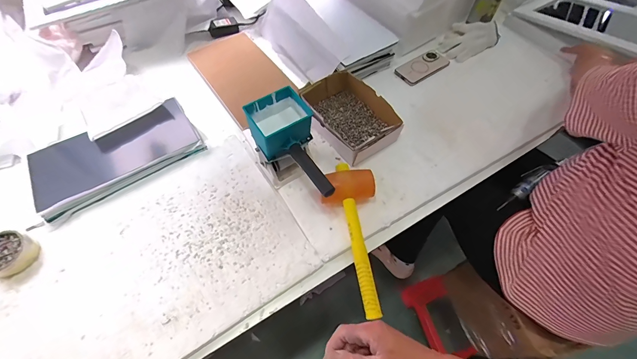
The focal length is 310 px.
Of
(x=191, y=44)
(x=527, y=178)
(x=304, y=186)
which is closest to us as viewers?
(x=304, y=186)

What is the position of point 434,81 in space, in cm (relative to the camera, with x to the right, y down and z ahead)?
(35.9, -30.2, 96.3)

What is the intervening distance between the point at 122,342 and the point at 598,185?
3.028ft

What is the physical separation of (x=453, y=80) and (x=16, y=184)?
122.0 centimetres

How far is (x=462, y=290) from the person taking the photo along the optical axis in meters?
0.933

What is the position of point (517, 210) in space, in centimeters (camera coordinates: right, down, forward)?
(48.3, 7.4, 75.6)

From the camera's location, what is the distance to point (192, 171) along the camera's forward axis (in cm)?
74.5

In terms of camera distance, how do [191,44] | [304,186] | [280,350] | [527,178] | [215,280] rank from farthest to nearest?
1. [280,350]
2. [191,44]
3. [527,178]
4. [304,186]
5. [215,280]

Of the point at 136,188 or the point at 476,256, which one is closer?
the point at 136,188

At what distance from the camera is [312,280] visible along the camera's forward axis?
0.626 meters

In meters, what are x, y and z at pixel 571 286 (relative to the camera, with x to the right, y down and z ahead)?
(0.503, 0.213, 0.621)

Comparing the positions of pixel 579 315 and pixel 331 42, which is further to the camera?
pixel 331 42

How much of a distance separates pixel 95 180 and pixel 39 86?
0.382 metres

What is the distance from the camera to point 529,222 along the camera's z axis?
0.712 m

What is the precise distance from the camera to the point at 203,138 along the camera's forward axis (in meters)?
0.766

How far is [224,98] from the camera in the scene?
0.905m

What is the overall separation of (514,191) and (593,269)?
0.242m

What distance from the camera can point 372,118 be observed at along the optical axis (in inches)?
32.78

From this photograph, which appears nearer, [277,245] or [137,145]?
[277,245]

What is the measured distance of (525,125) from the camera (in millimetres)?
1069

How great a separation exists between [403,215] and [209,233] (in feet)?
1.408

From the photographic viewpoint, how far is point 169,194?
707 millimetres

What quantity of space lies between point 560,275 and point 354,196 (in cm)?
44.0
